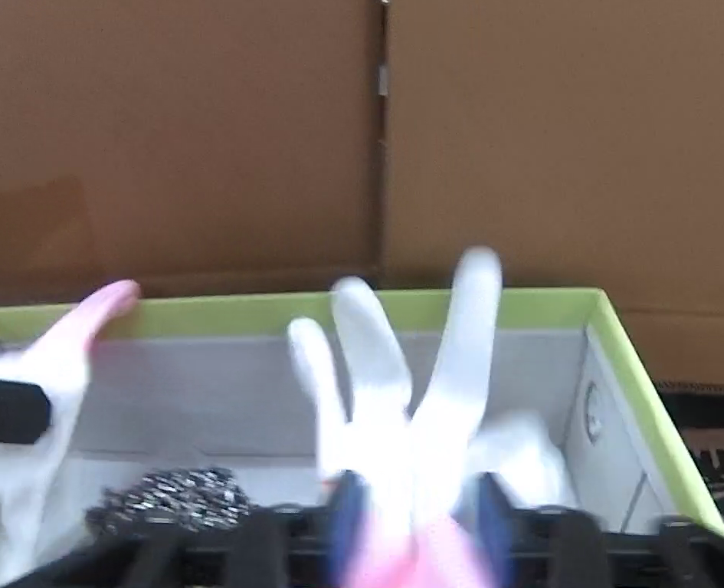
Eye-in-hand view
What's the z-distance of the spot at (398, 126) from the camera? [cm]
19.6
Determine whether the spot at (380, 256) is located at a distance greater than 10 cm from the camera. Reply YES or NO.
YES.
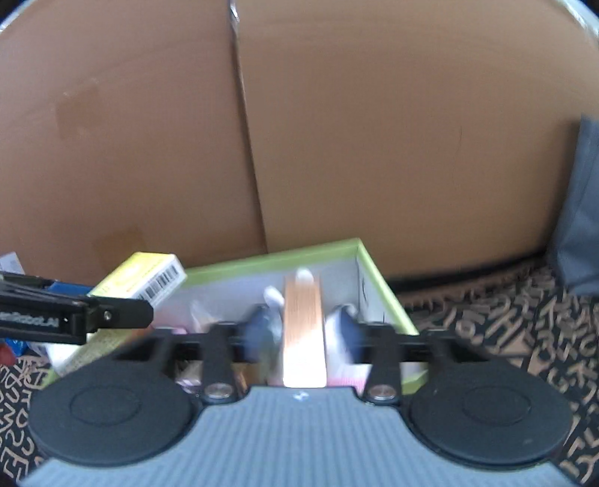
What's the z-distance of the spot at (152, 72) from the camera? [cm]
19.7
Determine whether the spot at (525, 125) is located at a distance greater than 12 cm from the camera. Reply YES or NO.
YES.
